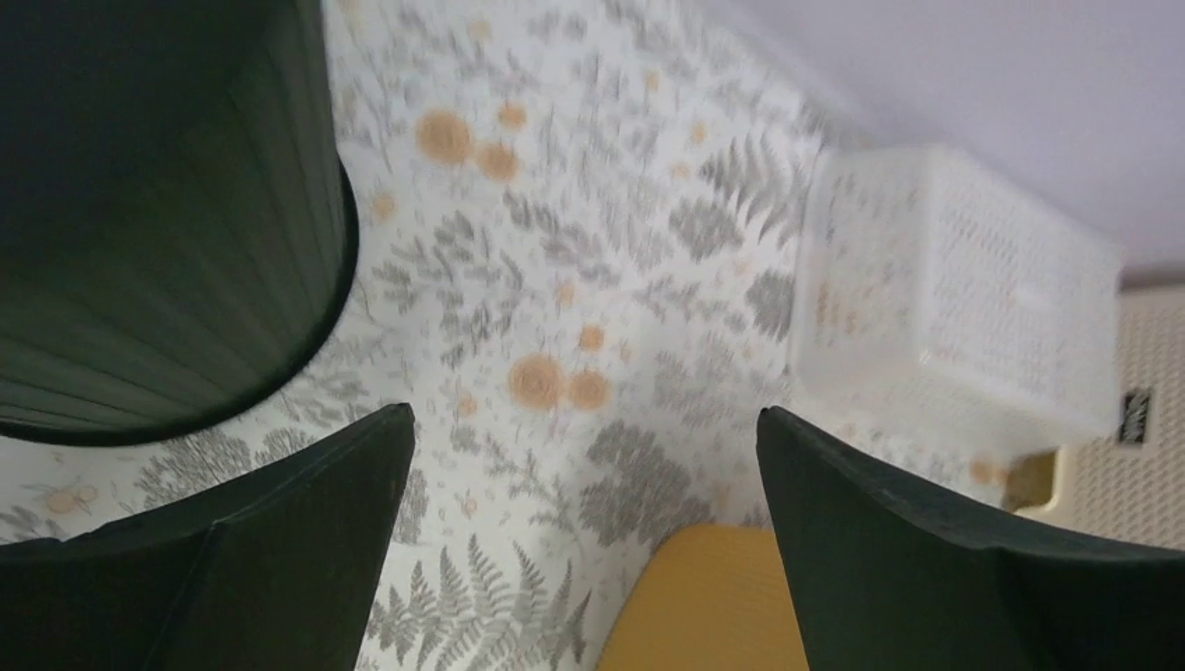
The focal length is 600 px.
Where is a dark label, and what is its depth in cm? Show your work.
Location: (1138, 399)
Endpoints: (1130, 445), (1139, 387)
Size in the image = √((1139 − 1130)² + (445 − 387)²) = 59 px
Physical size ≈ 5.9 cm
Distance = focal length × physical size / size in the image = 600 × 5.9 / 59 = 60.0 cm
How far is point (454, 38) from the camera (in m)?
0.429
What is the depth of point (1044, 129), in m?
0.534
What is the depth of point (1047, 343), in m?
0.523
